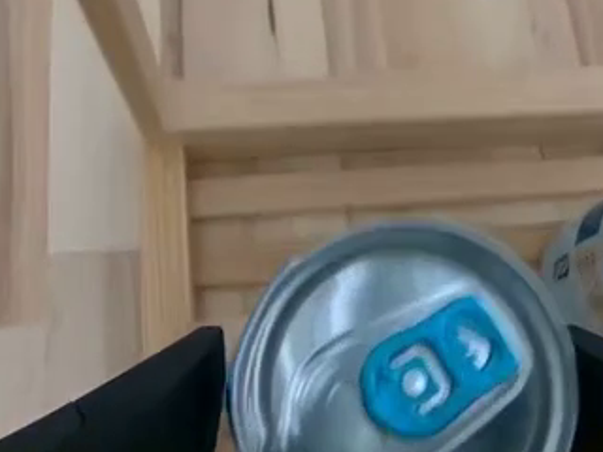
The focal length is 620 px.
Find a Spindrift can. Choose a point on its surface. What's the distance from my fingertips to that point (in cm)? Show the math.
Where the fingertips would meet: at (395, 348), depth ≈ 10.9 cm
Spindrift can: at (402, 387), depth ≈ 8.8 cm
Ahead = object depth - fingertip depth = 8.8 - 10.9 = -2.1 cm
Right of the fingertips ≈ -0.1 cm
Down from the fingertips ≈ 0.2 cm
Straight-line distance = sqrt(ahead^2 + right^2 + down^2) = sqrt((-2.1)^2 + (-0.1)^2 + 0.2^2) = 2.1 cm
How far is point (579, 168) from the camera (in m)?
0.26
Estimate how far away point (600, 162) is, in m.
0.26
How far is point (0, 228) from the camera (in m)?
0.23
